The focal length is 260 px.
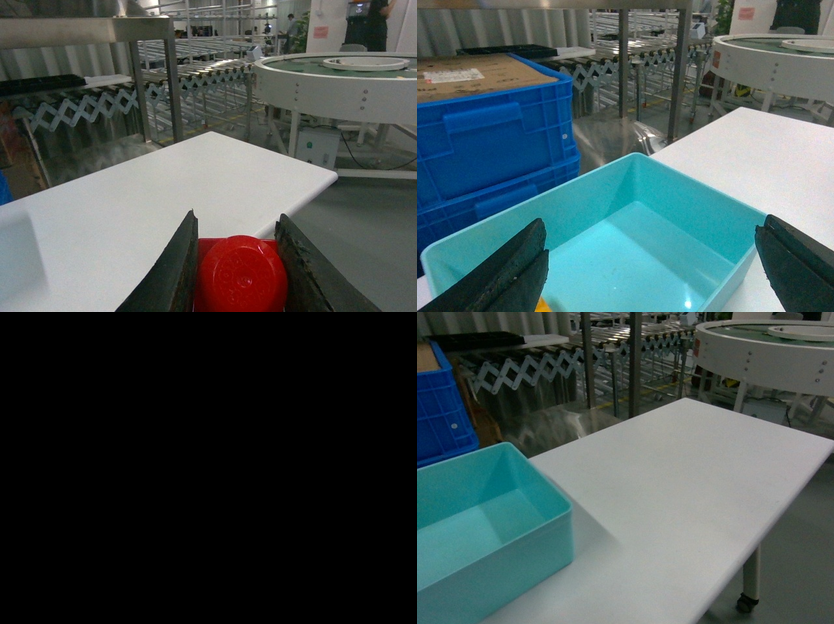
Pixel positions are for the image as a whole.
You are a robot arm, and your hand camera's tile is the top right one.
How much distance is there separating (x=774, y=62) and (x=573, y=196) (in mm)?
1640

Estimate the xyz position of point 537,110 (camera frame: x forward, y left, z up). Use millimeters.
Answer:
(450, 160, 89)

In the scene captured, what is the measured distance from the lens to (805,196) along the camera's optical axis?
51.2 centimetres

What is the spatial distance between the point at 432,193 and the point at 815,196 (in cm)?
67.2

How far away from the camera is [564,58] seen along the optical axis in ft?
5.24

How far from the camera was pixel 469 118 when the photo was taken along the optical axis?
379mm

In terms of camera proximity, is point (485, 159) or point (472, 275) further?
point (485, 159)

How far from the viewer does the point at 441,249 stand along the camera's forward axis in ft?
0.92

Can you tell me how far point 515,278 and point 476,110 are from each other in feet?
1.25

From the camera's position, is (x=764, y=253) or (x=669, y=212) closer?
(x=764, y=253)

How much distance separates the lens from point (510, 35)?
1.78 m

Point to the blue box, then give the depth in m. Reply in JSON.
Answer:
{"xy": [632, 247], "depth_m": 0.393}

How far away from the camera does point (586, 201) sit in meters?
0.40

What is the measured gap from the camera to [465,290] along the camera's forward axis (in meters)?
0.07

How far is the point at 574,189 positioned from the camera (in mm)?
380

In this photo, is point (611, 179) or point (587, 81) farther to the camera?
point (587, 81)

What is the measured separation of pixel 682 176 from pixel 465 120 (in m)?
0.32

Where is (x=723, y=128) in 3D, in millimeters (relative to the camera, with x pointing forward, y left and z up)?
(804, -280, 106)
